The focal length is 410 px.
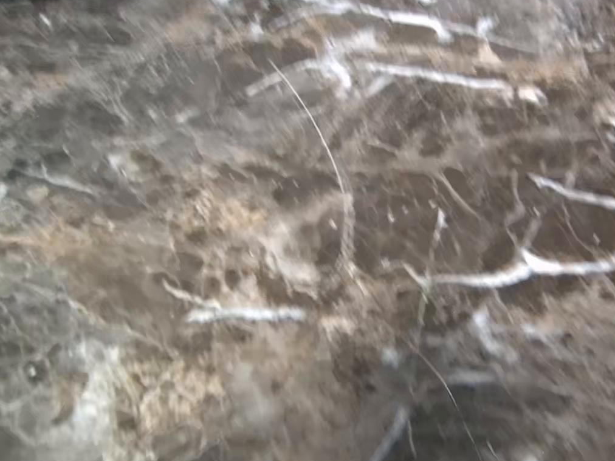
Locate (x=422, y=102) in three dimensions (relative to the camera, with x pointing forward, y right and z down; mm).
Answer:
(227, 66, -66)

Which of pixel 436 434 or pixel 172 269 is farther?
pixel 172 269

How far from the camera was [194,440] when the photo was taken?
6.10 inches

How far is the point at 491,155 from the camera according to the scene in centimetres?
20.8

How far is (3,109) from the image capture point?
23.5 cm

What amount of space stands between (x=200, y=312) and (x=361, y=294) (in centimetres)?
6.8

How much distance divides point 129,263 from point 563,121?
23.3 centimetres

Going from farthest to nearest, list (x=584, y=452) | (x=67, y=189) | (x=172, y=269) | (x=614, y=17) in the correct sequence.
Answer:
(x=614, y=17)
(x=67, y=189)
(x=172, y=269)
(x=584, y=452)

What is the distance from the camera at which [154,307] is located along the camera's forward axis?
181 mm

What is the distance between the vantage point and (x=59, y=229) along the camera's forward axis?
201 mm

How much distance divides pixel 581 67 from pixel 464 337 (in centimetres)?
18.3

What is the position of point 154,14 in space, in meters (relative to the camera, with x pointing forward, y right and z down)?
(0.264, -0.084, -0.114)

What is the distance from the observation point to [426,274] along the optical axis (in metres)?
0.180

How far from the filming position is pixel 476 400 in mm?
152

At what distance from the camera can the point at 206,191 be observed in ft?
0.677

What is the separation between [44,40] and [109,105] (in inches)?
2.29

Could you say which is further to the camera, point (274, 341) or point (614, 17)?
point (614, 17)

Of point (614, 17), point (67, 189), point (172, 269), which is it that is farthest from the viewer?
point (614, 17)

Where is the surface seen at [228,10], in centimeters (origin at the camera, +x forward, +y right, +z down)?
(26.5, -4.3, -11.9)

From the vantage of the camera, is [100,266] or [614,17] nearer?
[100,266]

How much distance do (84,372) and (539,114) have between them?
0.249m

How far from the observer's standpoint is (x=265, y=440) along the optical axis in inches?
6.00

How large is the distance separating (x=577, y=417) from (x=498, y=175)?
0.371 feet
